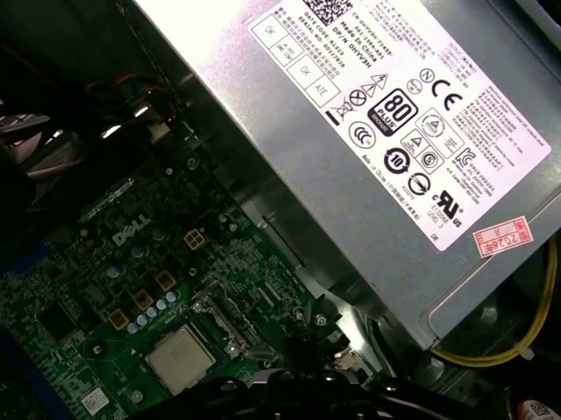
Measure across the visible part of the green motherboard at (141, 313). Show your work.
Real size ≈ 15.9 cm
Opposite edges: (53, 387), (251, 223)
Apparent size = √((251 - 53)² + (387 - 223)²) = 257 px
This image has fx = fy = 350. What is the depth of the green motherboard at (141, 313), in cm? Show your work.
Depth = focal length × real size / apparent size = 350 × 15.9 / 257 = 21.7 cm
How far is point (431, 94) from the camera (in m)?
0.092
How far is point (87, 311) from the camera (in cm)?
21.7
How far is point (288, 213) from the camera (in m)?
0.125
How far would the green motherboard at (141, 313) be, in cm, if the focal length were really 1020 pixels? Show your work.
Depth = focal length × real size / apparent size = 1020 × 15.9 / 257 = 63.1 cm
